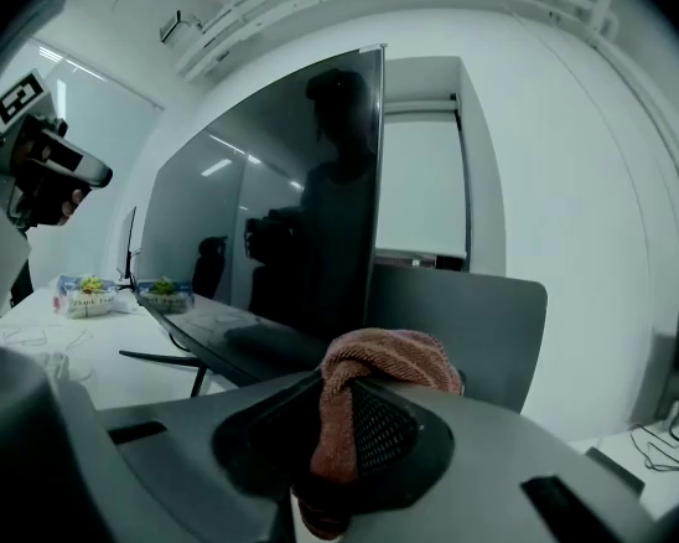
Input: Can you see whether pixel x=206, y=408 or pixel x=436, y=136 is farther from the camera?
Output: Pixel x=436, y=136, by depth.
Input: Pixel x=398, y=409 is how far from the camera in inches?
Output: It's about 2.5in away.
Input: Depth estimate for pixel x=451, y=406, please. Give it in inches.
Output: Looks like 2.4in.
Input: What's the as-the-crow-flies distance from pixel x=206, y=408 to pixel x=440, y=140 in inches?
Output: Somewhere around 33.0in.
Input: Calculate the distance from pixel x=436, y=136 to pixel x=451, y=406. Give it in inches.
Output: Approximately 31.7in.
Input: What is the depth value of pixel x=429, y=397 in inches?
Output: I'd say 2.8in.
